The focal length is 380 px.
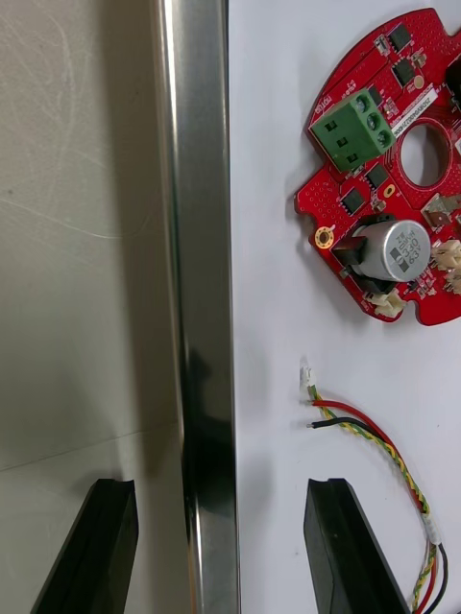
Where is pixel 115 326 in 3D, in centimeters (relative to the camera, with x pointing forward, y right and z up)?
(9.9, -2.8, -0.5)

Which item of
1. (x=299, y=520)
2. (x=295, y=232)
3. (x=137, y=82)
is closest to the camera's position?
(x=137, y=82)

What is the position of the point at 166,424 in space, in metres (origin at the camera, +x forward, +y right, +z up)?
(0.112, -0.016, -0.035)

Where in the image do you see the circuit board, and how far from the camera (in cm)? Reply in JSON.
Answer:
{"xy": [385, 172], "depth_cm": 10.8}

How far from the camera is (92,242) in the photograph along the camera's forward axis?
0.092m

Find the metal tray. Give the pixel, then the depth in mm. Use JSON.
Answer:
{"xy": [198, 241], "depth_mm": 76}

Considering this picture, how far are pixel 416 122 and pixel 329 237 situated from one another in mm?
44

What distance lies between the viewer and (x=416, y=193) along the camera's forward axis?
11.3 cm

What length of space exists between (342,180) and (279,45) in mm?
38

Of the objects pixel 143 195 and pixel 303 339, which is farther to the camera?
pixel 303 339

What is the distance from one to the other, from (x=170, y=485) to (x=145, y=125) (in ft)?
0.338

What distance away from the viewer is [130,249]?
96 millimetres

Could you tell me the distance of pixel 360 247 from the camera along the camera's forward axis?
10.0 cm

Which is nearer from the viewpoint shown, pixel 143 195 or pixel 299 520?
pixel 143 195

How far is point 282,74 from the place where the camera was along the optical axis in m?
0.098

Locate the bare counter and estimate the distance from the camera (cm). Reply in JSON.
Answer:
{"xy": [78, 241], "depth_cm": 9.0}

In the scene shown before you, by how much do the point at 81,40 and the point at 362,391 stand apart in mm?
134

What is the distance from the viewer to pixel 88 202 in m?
0.090

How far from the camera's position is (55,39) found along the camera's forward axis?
80 mm

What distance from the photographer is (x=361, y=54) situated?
10.2 centimetres
